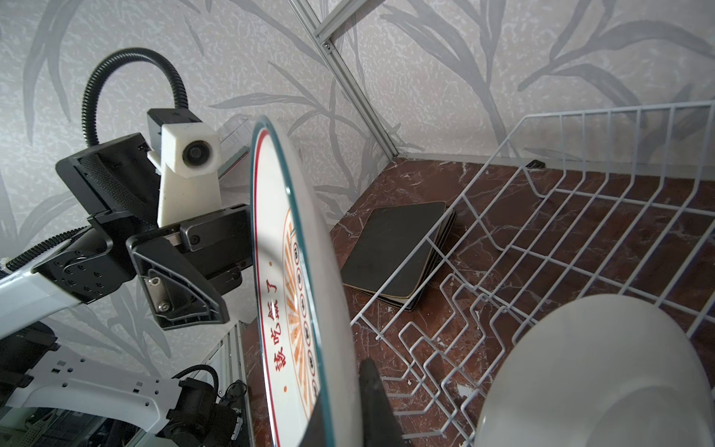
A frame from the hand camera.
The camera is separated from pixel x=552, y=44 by 14.0 inches.
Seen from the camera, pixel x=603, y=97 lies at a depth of 14.0 inches.
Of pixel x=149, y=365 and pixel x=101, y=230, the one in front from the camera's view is pixel x=101, y=230.
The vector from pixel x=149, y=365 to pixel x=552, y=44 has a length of 43.8 inches.
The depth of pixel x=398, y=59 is 22.7 inches.
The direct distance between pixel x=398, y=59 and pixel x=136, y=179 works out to 22.1 inches.
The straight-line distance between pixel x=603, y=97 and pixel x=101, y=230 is 24.9 inches.
